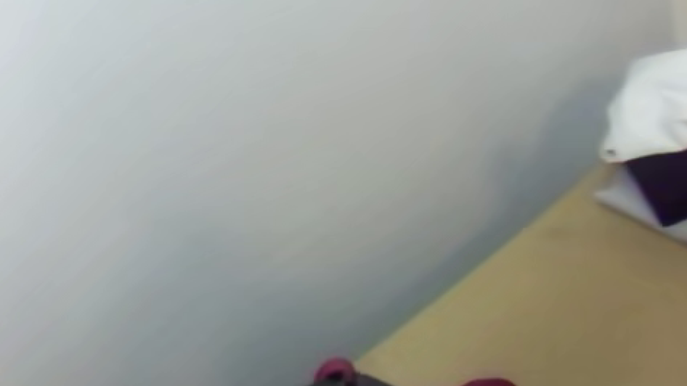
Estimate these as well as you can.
Camera-to-point at (421,96) range, in millimeters?

Roughly 641 millimeters

Identify whichever of the point at (246,22) and the point at (435,134) lies farther from the camera.

The point at (435,134)

If I'm looking through this camera, how far away is the point at (607,341), in millimeters?

Roughly 471 millimeters

